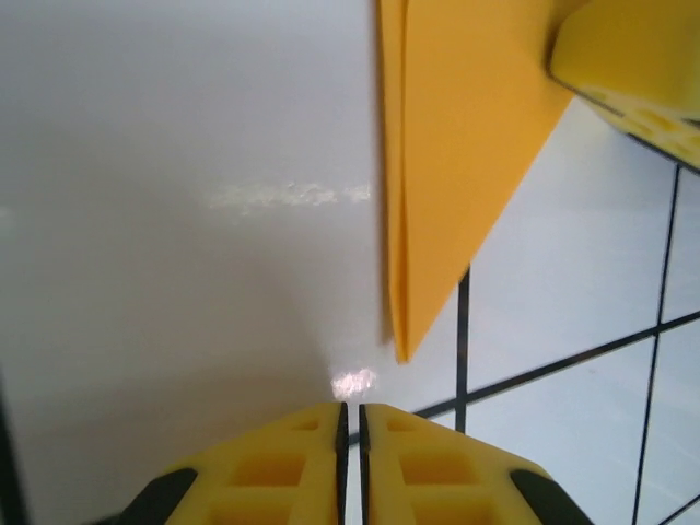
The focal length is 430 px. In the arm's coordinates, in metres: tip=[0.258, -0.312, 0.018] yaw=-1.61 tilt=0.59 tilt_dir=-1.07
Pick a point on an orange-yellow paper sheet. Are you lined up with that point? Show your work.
Orange-yellow paper sheet: at (473, 103)
Where the gripper would land: (335, 405)
Error right in the image ≈ 0.036 m
Error up in the image ≈ 0.070 m
Image right, in the arm's axes = (cos(yaw), sin(yaw)) = (cos(-1.61), sin(-1.61)) = (-0.039, -0.999)
Image up, in the arm's axes = (-sin(yaw), cos(yaw)) = (0.999, -0.039)
Move = error right × image right + error up × image up = 0.036 × (-0.039, -0.999) + 0.070 × (0.999, -0.039) = (0.069, -0.039) m
Goal = tip + move = (0.258, -0.312) + (0.069, -0.039) = (0.327, -0.351) m
Length of the move = √(0.069² + (-0.039)²) = 0.079 m
Lined up (within 0.02 m)? 0.079 ≥ 0.02, so no
